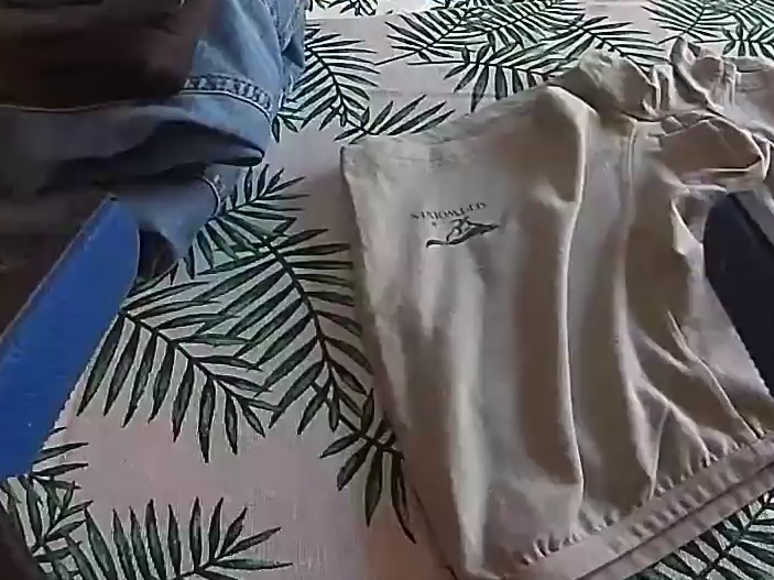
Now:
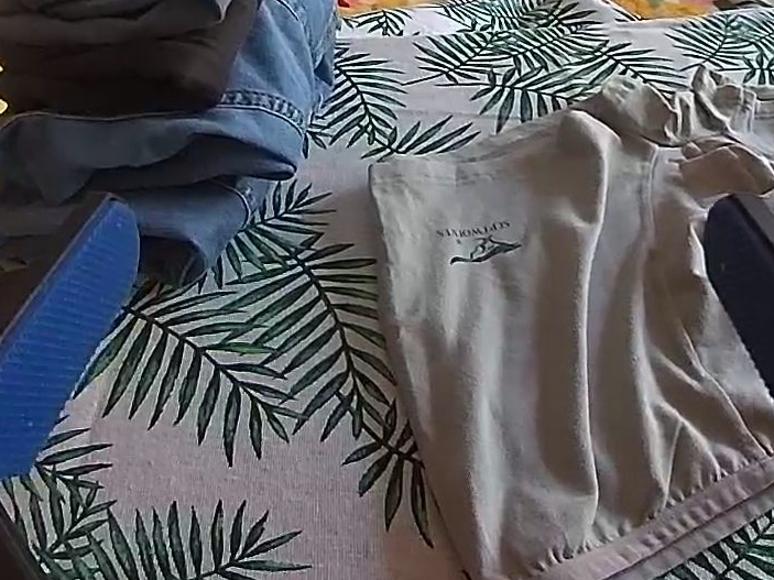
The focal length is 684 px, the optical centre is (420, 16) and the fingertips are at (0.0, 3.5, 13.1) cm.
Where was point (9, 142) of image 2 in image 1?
out of view
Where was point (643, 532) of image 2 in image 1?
[631, 521]
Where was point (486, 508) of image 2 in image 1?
[468, 501]
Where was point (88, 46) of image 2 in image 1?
[51, 36]
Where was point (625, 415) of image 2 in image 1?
[610, 400]
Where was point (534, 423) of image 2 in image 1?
[516, 411]
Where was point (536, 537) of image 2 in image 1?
[521, 531]
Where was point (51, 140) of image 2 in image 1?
[18, 133]
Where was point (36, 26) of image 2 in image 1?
out of view
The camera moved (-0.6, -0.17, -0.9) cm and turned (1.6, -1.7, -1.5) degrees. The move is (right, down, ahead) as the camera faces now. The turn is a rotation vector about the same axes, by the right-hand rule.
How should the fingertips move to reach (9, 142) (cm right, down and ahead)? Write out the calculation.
Same point in image 1: out of view, so can't triangulate
Depth ~ 28.7 cm
Right of the camera ~ -20.1 cm
Down from the camera ~ 6.2 cm
From the fingertips = (right, down, depth) - fingertips = (-20.1, 6.2, 28.7) - (0.0, 3.5, 13.1) = (-20.1, 2.7, 15.6) cm
Between the fingers? no
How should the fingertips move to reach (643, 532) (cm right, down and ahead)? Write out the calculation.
Same point in image 1: (631, 521)
Lens distortion: too large to triangulate
Depth ~ 19.0 cm
Right of the camera ~ 8.3 cm
Down from the camera ~ 19.1 cm
From the fingertips = (right, down, depth) - fingertips = (8.3, 19.1, 19.0) - (0.0, 3.5, 13.1) = (8.3, 15.6, 5.9) cm
Between the fingers? no
